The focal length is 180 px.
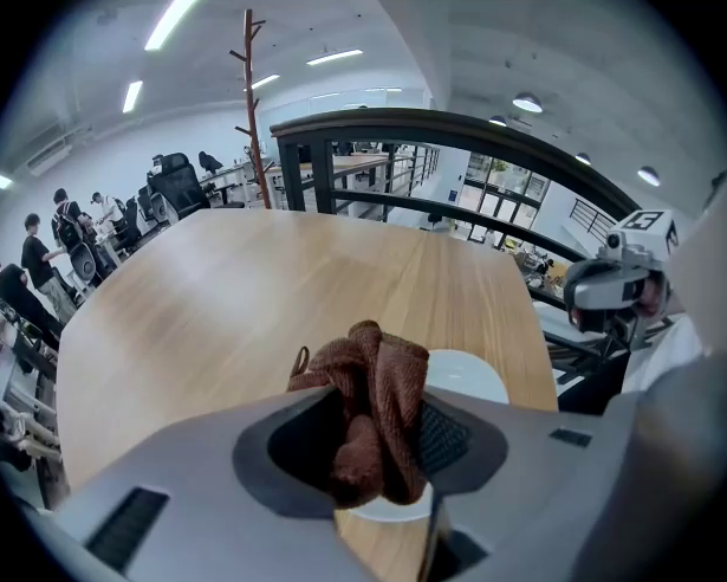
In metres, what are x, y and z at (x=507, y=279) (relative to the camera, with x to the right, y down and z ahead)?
(0.267, -0.022, 0.277)

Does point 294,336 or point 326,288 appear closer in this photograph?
point 294,336

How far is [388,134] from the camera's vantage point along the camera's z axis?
0.353 metres

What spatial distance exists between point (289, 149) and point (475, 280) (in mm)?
651

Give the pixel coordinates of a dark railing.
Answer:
(461,129)

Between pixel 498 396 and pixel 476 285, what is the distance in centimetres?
18.2

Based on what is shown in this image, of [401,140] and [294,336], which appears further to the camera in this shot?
[401,140]

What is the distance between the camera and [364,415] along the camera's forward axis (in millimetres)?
95

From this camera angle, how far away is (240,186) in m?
2.991

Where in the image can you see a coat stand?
[251,99]

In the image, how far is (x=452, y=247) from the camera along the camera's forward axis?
1.141 ft

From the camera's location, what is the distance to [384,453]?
0.078 metres

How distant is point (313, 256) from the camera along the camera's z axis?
1.051ft

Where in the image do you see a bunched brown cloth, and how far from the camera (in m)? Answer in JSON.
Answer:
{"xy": [374, 389], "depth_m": 0.096}

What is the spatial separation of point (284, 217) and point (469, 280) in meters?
0.508

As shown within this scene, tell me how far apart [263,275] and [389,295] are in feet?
0.697

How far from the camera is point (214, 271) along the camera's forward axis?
294 millimetres

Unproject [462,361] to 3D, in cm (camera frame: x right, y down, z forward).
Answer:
(10.4, 7.4, 16.6)

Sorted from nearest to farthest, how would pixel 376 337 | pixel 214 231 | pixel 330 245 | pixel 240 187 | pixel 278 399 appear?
pixel 278 399 → pixel 376 337 → pixel 330 245 → pixel 214 231 → pixel 240 187

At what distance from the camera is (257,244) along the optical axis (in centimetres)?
36.4
